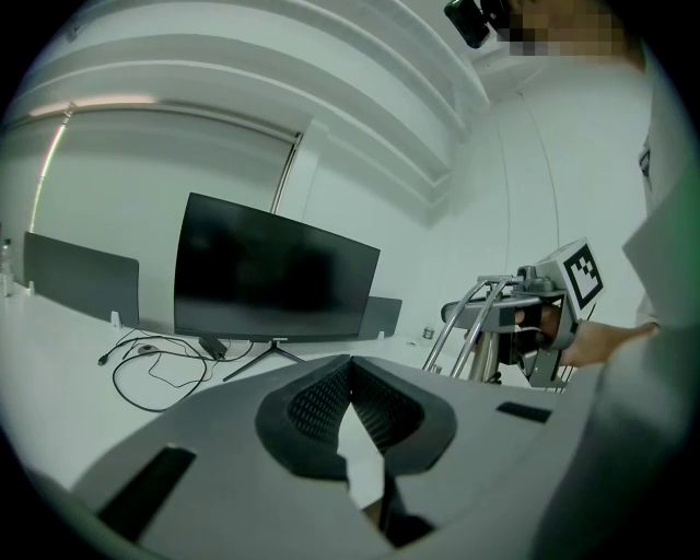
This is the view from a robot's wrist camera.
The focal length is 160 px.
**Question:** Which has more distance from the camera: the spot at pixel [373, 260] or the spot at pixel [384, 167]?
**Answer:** Probably the spot at pixel [384, 167].

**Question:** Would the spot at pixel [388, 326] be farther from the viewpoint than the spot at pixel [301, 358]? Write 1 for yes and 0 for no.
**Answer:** 1

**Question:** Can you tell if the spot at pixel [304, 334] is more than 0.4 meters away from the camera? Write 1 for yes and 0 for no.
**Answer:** 1

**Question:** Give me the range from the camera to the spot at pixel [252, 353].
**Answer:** I'd say 0.482 meters.

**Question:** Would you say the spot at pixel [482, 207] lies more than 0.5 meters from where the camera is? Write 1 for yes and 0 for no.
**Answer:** 1

